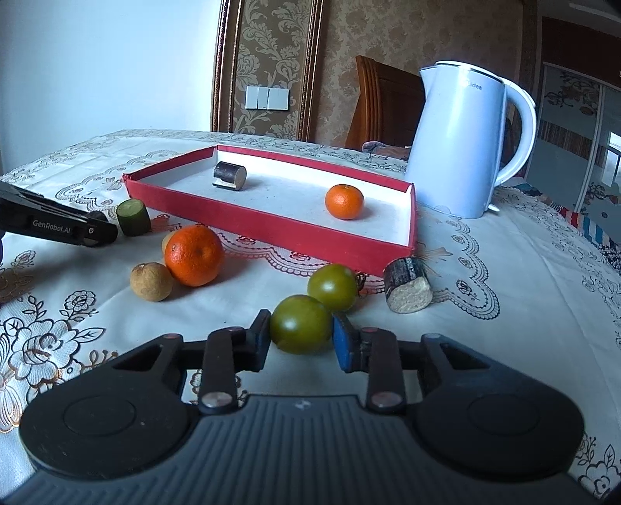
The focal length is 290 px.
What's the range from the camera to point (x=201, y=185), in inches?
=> around 14.6 in
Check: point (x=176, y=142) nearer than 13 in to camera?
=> no
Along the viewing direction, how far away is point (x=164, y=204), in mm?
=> around 285 mm
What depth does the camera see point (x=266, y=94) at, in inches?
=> around 39.5 in
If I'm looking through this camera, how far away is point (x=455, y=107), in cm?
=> around 34.2 cm
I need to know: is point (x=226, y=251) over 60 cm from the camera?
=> no
